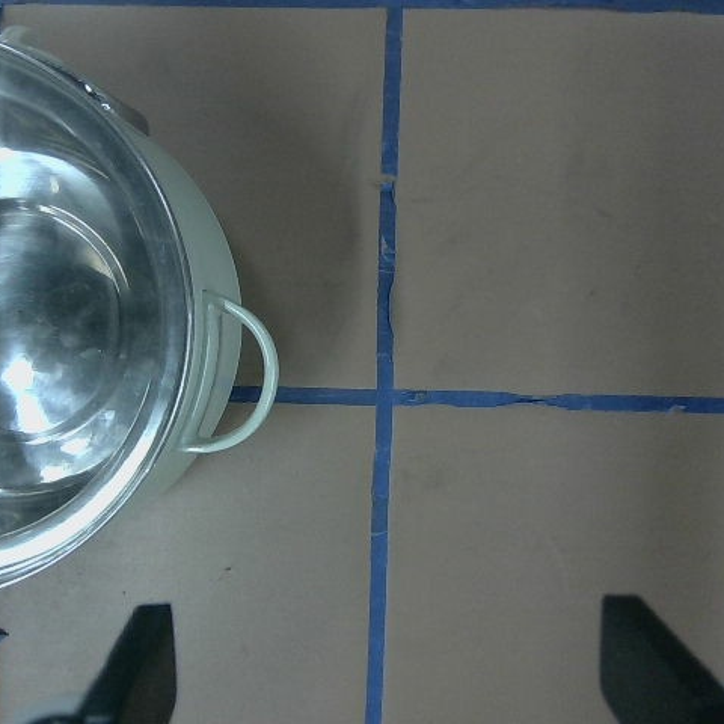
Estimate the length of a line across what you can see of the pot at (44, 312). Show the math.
Actual size ~ 21.1 cm
Edges: (61, 64), (61, 555)
Size in pixels = 555 - 64 = 491 px
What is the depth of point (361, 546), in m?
0.426
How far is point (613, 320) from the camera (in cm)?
41.7
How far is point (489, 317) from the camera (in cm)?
41.8
